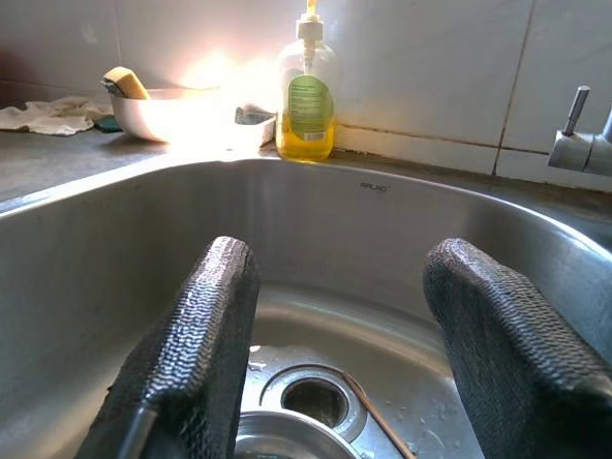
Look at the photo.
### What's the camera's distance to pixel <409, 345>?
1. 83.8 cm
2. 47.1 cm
2

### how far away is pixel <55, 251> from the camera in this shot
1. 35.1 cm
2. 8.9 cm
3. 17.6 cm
1

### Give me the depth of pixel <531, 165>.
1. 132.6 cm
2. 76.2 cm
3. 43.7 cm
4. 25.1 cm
3

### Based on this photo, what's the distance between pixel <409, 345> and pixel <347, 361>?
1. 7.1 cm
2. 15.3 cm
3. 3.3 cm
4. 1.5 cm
1

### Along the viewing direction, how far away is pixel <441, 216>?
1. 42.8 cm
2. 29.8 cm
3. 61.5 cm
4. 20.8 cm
1

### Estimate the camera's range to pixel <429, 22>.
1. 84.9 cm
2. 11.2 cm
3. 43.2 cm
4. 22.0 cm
3

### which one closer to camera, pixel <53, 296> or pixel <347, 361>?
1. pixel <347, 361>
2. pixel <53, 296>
2

